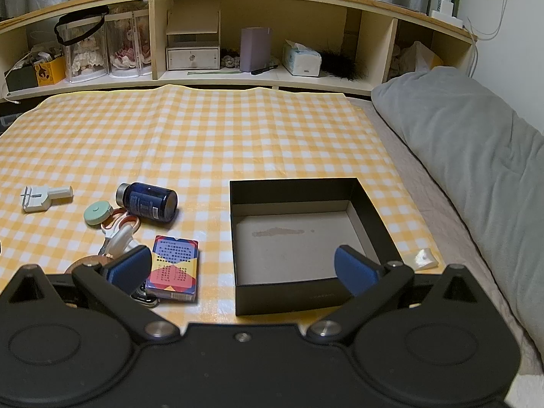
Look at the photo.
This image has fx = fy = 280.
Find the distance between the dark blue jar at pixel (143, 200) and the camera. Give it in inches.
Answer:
15.7 in
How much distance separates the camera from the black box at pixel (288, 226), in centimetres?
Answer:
41.8 cm
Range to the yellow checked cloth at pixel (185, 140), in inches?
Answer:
23.1 in
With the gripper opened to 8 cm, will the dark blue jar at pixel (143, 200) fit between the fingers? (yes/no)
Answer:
yes
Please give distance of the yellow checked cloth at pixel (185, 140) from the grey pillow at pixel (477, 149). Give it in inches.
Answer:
24.3 in
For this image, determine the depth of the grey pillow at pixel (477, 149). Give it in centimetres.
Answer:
42.9 cm
